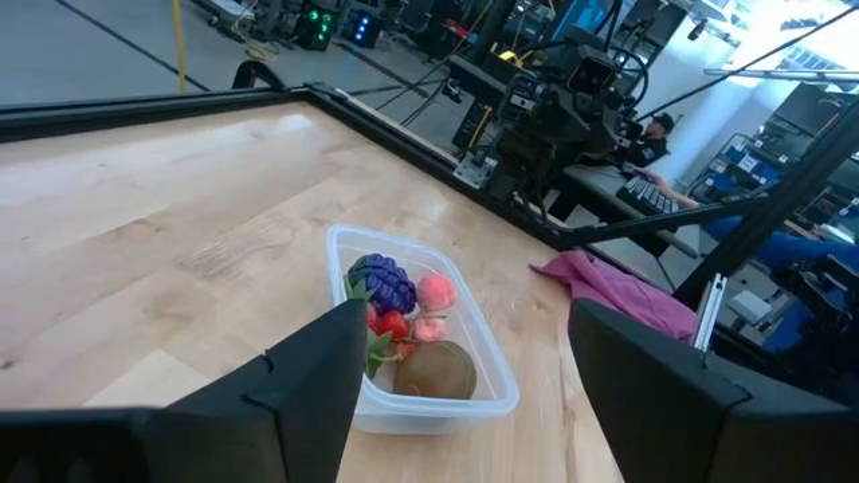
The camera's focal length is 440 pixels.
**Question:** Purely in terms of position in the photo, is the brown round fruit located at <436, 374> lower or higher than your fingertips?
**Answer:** lower

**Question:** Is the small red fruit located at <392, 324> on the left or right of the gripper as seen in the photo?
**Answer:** left

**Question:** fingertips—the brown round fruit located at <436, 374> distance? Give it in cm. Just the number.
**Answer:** 17.7

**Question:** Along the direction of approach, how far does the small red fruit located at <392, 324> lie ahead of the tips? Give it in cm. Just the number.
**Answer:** 19.4

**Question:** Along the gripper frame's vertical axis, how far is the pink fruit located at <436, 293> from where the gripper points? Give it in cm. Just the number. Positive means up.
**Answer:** -10.1

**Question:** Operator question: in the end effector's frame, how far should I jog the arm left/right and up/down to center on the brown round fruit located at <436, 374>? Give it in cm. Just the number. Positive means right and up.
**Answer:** -0.8, -11.6

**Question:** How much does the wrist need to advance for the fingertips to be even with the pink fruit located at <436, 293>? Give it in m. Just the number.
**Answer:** 0.221

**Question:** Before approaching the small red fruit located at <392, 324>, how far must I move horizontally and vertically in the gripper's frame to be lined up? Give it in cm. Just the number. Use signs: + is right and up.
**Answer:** -4.2, -11.4

